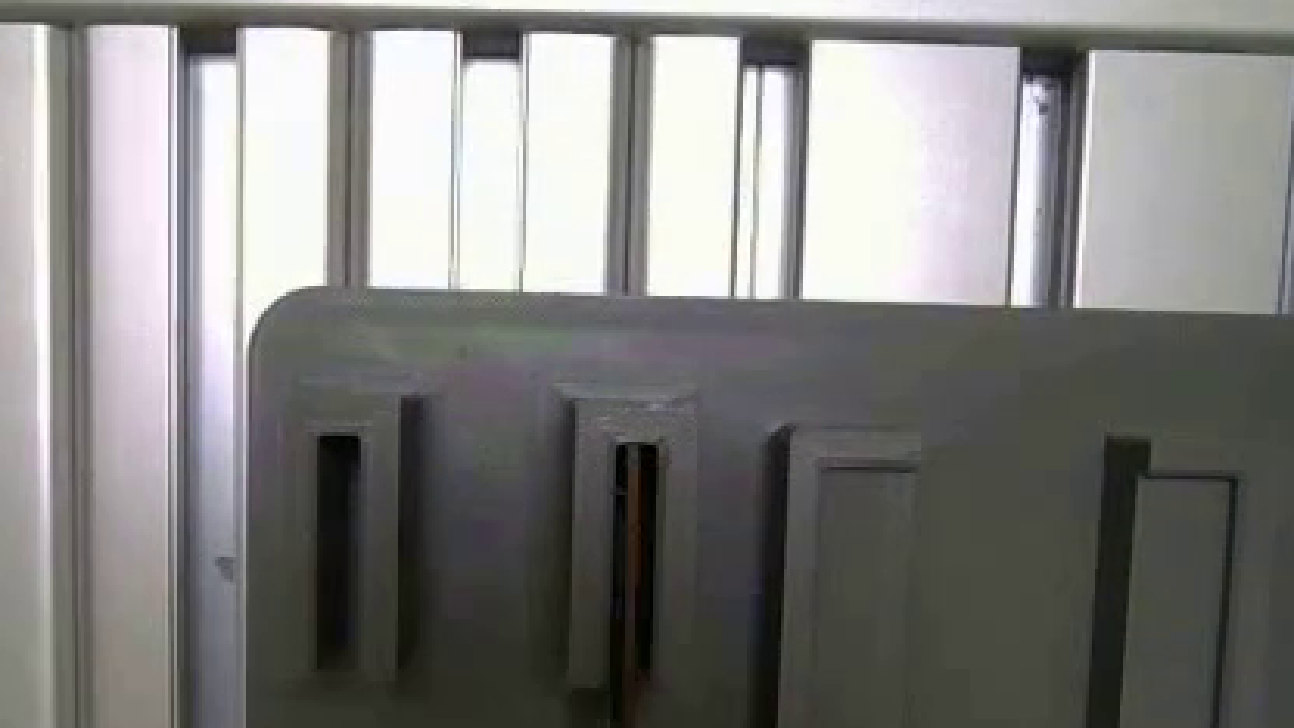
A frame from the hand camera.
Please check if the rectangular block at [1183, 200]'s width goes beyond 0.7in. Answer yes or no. yes
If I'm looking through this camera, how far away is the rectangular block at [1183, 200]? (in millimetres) 173mm
